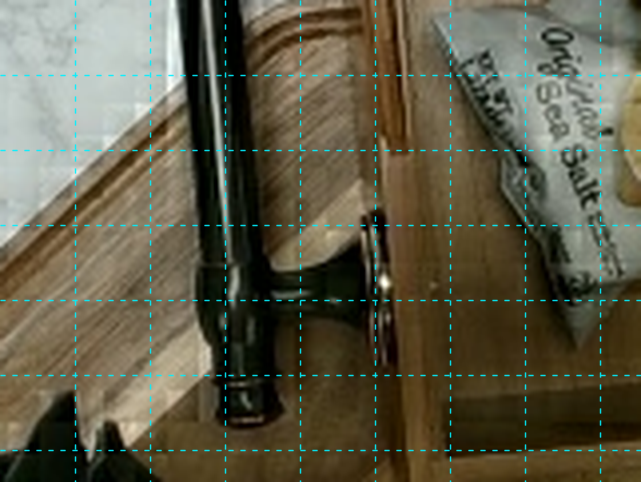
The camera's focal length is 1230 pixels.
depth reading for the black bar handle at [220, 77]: 40.5 centimetres.
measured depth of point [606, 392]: 45.7 centimetres.
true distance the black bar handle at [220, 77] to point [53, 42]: 11.3 centimetres.
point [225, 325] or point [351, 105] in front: Point [225, 325].
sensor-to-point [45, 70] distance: 48.7 centimetres.
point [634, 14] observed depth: 42.8 centimetres.
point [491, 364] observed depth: 46.5 centimetres.
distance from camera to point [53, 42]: 48.7 centimetres.
